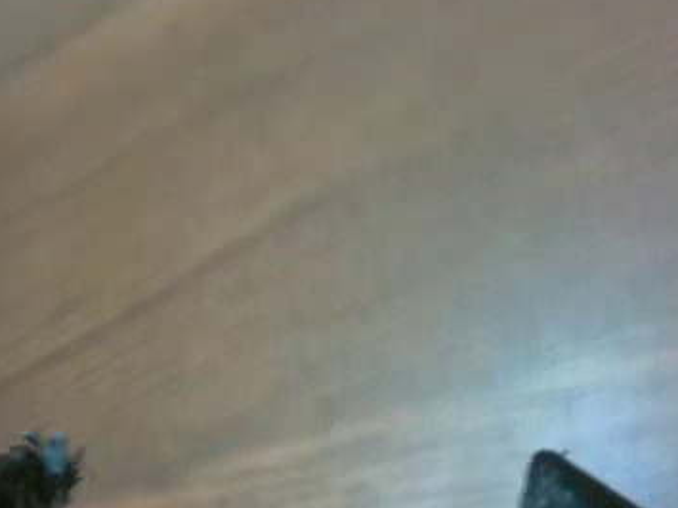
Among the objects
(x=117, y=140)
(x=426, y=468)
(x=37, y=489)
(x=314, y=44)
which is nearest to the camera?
(x=37, y=489)

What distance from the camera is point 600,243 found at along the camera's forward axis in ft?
0.836

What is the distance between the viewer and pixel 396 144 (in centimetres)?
31.4

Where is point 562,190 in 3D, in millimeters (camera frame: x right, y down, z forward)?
(94, -27, 270)

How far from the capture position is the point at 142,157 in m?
0.388

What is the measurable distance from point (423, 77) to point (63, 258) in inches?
9.61

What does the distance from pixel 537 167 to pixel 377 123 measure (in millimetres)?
87

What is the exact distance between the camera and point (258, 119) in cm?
36.0

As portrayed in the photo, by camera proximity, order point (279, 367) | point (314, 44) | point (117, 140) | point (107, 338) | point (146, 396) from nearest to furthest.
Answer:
point (279, 367) < point (146, 396) < point (107, 338) < point (314, 44) < point (117, 140)

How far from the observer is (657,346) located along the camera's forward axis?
0.762ft

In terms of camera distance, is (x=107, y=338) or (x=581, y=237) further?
(x=107, y=338)

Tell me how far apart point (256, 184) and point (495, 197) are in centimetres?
13.0

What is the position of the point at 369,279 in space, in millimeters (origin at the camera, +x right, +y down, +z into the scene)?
(14, 12, 289)

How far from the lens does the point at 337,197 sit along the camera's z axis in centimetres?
31.5

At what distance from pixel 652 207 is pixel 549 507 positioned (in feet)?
0.649

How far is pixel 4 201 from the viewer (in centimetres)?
43.3

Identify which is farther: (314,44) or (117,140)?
(117,140)

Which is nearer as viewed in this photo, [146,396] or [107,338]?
[146,396]

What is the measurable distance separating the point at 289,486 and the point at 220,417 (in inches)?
1.93

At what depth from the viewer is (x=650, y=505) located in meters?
0.214

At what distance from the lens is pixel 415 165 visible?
305 mm

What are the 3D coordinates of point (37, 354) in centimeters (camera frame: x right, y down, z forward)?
(-18.0, 6.0, 35.8)

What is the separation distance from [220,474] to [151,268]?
126 millimetres
